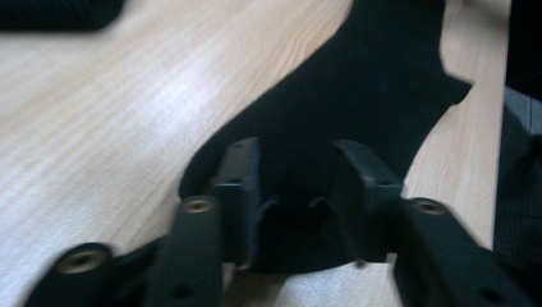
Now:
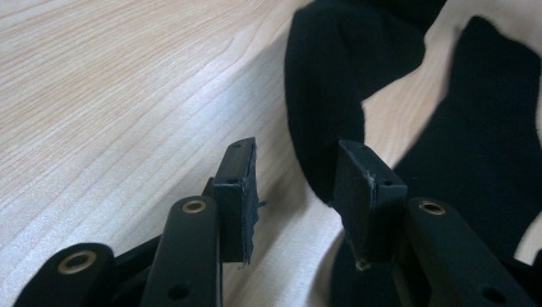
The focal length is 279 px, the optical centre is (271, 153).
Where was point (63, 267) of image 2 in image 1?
on the gripper
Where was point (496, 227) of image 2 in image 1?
[395, 129]
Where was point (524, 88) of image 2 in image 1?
[426, 15]
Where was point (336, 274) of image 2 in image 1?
[208, 170]
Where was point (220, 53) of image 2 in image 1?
out of view
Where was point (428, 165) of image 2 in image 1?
[324, 75]
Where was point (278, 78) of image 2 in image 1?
out of view
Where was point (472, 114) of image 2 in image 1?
[373, 34]
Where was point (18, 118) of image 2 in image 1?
out of view
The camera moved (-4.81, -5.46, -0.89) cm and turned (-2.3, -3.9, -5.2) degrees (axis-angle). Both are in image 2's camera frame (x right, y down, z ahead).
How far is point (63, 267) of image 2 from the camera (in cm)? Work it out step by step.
In image 1: it moves with the camera, so can't triangulate
Depth by eye ≈ 5.3 cm
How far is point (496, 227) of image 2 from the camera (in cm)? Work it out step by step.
In image 1: (395, 129)
Lens distortion: small
Corrected for the turn = (395, 129) rotated by (2.3, 3.9, 5.2) degrees = (421, 129)
Disparity in y = 129 - 227 = -98 px
Pixels from centre = 129 - 153 = -24 px
Depth = (focal length * move down - pixels from centre * move ahead) / disparity = (279 * (-5.46) - (-24) * (-0.89)) / (-98) = (-1523.34 - 21.36) / (-98) = -1544.7 / (-98) = 15.8 cm
